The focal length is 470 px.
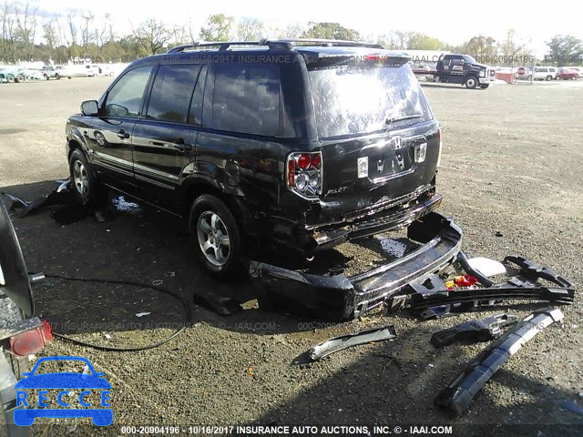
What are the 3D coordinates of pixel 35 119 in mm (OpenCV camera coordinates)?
(-8479, -3268, 15594)

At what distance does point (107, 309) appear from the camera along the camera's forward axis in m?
4.09

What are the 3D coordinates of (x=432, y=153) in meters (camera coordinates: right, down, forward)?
(1.35, -0.63, 4.54)

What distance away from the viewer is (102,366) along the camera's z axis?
3.35m

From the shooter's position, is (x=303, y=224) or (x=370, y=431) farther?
(x=303, y=224)

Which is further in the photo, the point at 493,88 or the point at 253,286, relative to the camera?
the point at 493,88

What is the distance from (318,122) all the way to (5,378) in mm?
2586

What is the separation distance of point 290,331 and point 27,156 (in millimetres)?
8728

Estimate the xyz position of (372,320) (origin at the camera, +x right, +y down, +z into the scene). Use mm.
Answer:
(666, 839, 3896)

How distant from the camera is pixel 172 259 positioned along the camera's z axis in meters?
5.05

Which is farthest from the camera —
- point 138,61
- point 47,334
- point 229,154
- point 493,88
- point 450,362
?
point 493,88

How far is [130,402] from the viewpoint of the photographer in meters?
2.98

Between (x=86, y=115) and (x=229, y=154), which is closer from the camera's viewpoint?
(x=229, y=154)

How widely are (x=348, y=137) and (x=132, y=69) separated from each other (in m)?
3.10

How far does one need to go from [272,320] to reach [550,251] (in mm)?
3232

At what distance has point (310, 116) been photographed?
11.8 ft

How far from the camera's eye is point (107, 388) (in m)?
3.12

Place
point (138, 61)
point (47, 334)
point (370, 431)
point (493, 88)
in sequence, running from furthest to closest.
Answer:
point (493, 88) > point (138, 61) > point (370, 431) > point (47, 334)

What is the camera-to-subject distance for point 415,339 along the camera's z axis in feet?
11.8

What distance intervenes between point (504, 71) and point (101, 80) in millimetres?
38368

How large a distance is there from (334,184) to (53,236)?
3826mm

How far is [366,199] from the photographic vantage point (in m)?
3.93

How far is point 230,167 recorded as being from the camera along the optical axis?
4.00 m
